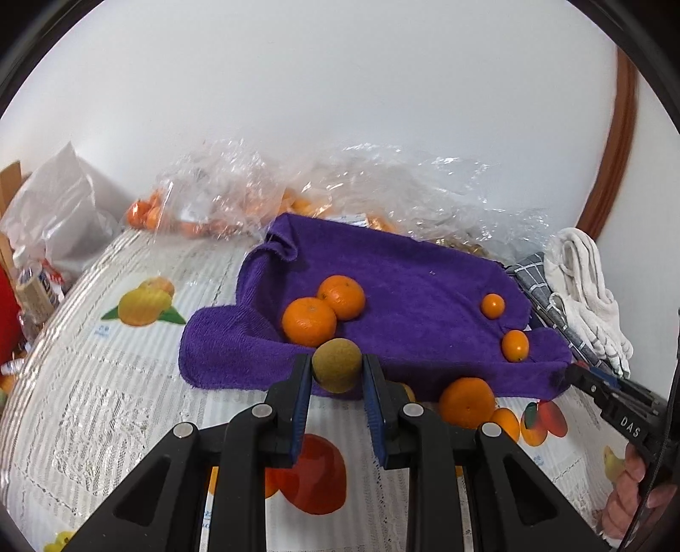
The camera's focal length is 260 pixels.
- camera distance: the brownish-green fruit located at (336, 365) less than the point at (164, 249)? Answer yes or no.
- Yes
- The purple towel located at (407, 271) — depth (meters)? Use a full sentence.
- In camera coordinates, the purple towel located at (407, 271) has a depth of 0.323 meters.
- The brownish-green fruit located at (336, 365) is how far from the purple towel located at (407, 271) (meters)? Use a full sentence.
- The segment joining the purple towel located at (407, 271) and the brownish-green fruit located at (336, 365) has a length of 0.239 meters.
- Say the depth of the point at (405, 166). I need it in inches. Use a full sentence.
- From the lens, the point at (405, 166) is about 13.6 inches away.
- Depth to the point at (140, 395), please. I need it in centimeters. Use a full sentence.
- Measured from the camera, the point at (140, 395) is 12.8 centimeters away.
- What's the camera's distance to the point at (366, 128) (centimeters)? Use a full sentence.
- The range from the camera to the point at (366, 128) is 33.5 centimeters.
